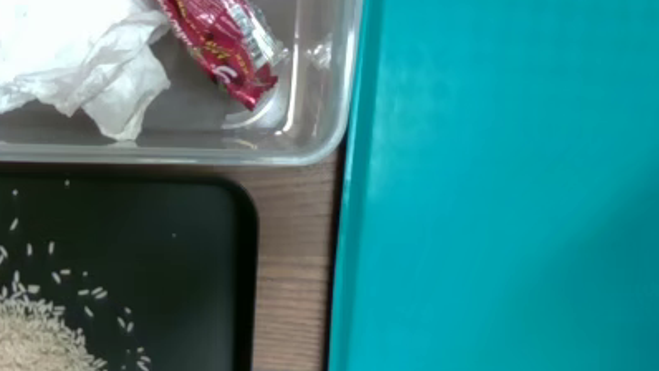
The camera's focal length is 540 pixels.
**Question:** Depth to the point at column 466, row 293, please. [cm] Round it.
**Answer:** 34 cm

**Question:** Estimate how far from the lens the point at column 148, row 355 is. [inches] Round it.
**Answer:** 12 in

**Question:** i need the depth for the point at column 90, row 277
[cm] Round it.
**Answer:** 30 cm

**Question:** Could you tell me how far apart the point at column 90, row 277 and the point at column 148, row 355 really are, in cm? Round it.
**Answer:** 6 cm

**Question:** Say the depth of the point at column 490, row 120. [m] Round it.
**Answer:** 0.33 m

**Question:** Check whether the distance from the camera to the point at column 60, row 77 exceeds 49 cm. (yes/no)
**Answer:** no

